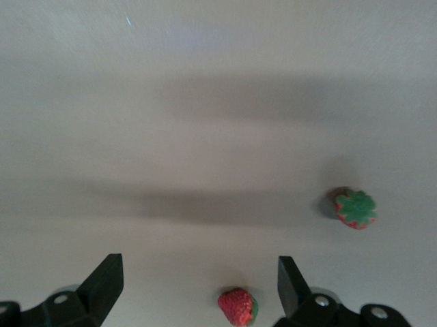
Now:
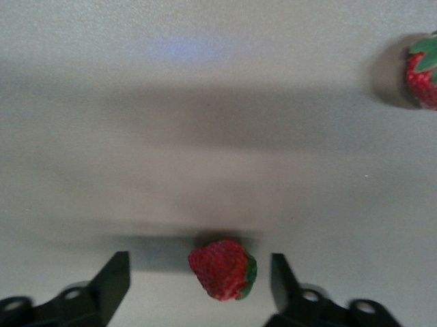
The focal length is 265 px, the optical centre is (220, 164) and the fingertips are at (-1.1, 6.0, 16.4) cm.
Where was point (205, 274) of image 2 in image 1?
[229, 313]
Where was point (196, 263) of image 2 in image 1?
[223, 306]
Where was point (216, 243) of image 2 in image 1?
[233, 292]
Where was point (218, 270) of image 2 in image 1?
[236, 311]
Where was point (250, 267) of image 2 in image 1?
[254, 308]
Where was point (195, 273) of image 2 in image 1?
[223, 311]
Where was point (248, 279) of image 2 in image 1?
[253, 315]
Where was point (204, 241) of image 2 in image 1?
[226, 290]
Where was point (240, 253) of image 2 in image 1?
[248, 299]
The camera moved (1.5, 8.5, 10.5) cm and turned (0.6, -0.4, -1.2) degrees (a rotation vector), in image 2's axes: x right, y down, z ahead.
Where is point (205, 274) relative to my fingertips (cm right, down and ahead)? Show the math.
Match in image 1: (229, 313)
Lens distortion: small
Without the rotation = (229, 313) rotated by (-0.6, 0.4, 1.2) degrees = (228, 317)
Shift in y = 317 - 274 = 43 px
Pixels from centre = 317 - 164 = 153 px
Depth = (focal length · move down - pixels from centre · move ahead) / shift = (265 · 8.5 - 153 · 10.5) / 43 = (2252.5 - 1606.5) / 43 = 646 / 43 = 15.0 cm
Right of the camera = (x - centre x) · depth / focal length = (205 - 220) · 15.0 / 265 = -0.8 cm
Down from the camera = (y - centre y) · depth / focal length = (274 - 164) · 15.0 / 265 = 6.2 cm
From the fingertips = (right, down, depth) - fingertips = (-0.8, 6.2, 15.0) - (-1.1, 6.0, 16.4) = (0.3, 0.2, -1.4) cm
Between the fingers? yes
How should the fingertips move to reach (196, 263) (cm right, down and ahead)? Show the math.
Match in image 1: (223, 306)
Lens distortion: small
Without the rotation = (223, 306) rotated by (-0.6, 0.4, 1.2) degrees = (222, 310)
Shift in y = 310 - 263 = 47 px
Pixels from centre = 310 - 164 = 146 px
Depth = (focal length · move down - pixels from centre · move ahead) / shift = (265 · 8.5 - 146 · 10.5) / 47 = (2252.5 - 1533) / 47 = 719.5 / 47 = 15.3 cm
Right of the camera = (x - centre x) · depth / focal length = (196 - 220) · 15.3 / 265 = -1.4 cm
Down from the camera = (y - centre y) · depth / focal length = (263 - 164) · 15.3 / 265 = 5.7 cm
From the fingertips = (right, down, depth) - fingertips = (-1.4, 5.7, 15.3) - (-1.1, 6.0, 16.4) = (-0.3, -0.3, -1.1) cm
Between the fingers? yes
